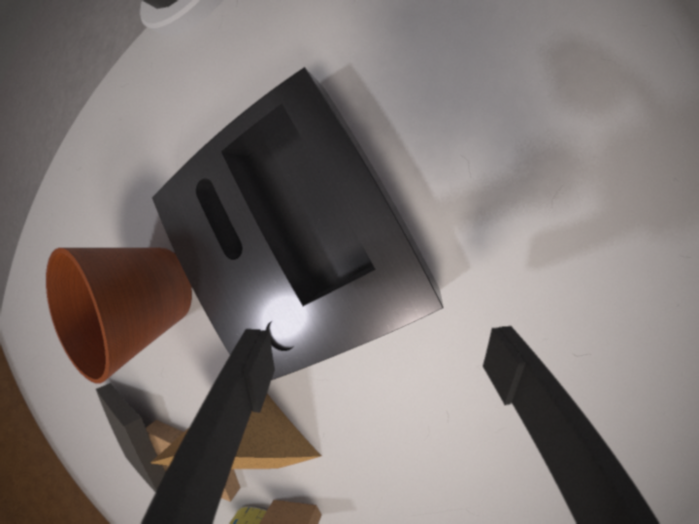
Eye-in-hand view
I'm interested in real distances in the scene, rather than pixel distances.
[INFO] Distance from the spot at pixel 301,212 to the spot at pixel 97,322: 16.3 centimeters
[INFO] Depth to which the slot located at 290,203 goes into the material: 2.3 centimeters
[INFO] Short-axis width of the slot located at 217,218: 1.2 centimeters
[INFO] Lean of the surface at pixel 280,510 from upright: 0°
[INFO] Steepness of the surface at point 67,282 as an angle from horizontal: 81°
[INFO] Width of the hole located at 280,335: 1.7 centimeters
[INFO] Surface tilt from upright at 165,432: 0°
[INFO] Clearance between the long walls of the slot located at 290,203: 3.9 centimeters
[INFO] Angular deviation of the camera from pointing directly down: 17°
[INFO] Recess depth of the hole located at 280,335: 0.3 centimeters
